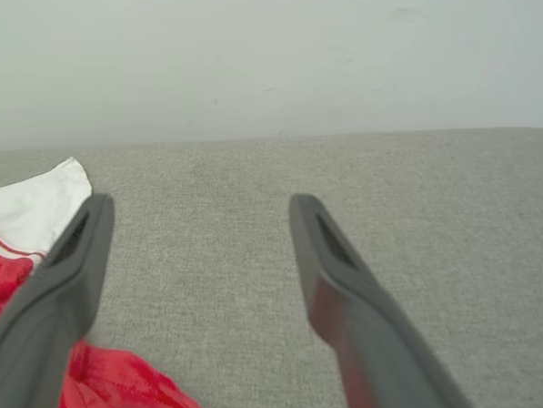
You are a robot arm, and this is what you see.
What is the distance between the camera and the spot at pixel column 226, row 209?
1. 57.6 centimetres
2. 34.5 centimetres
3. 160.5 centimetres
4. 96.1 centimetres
2
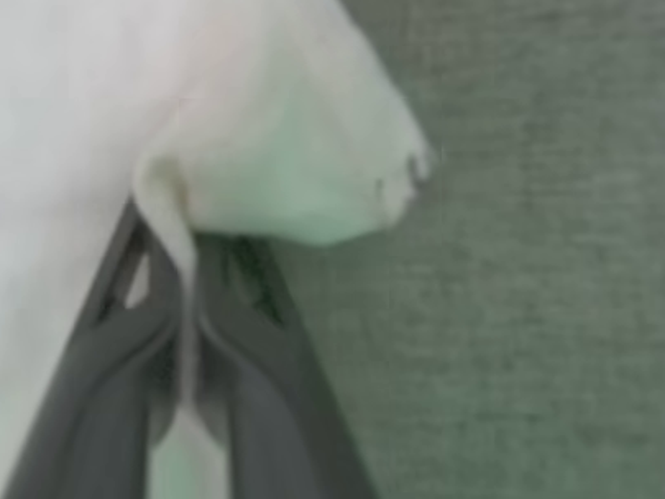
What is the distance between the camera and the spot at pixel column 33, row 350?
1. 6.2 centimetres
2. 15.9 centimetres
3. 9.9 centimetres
3
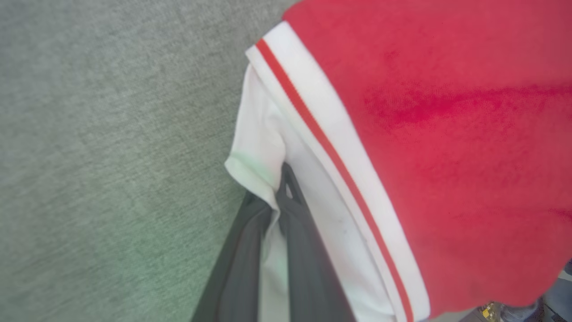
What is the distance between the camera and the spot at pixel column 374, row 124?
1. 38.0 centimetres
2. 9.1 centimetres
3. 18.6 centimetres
2
